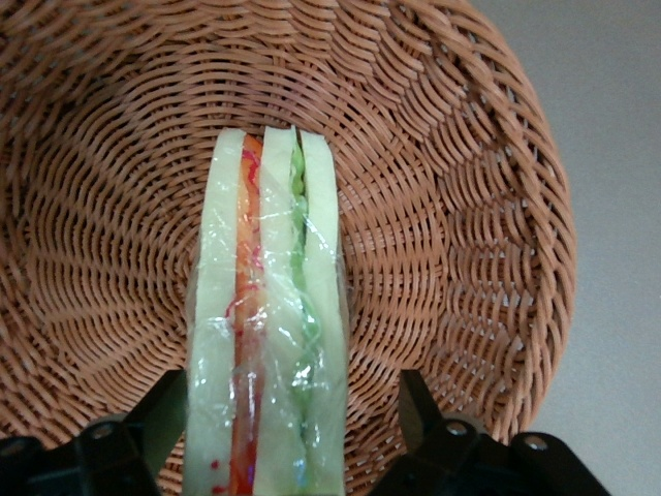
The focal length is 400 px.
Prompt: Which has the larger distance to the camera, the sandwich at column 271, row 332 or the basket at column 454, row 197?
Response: basket

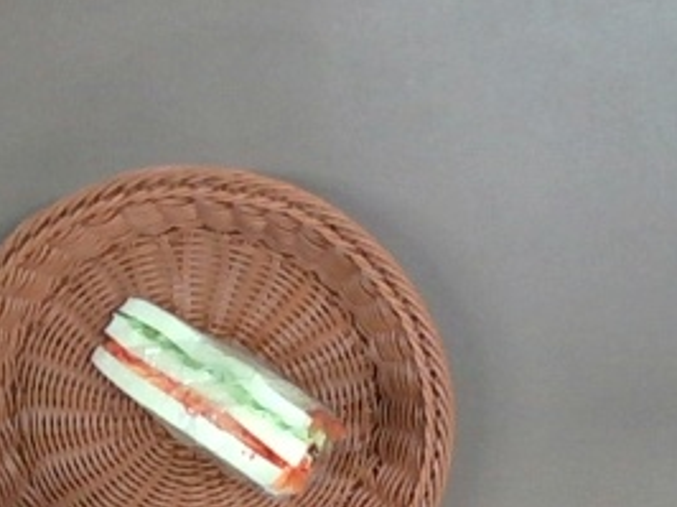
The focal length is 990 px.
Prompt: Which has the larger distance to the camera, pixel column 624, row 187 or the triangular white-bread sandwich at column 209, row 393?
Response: pixel column 624, row 187

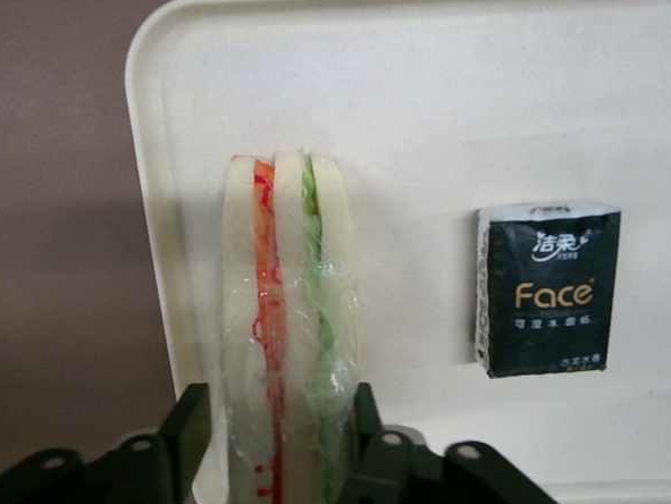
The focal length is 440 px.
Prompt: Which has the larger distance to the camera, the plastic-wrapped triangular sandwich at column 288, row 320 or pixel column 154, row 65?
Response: pixel column 154, row 65

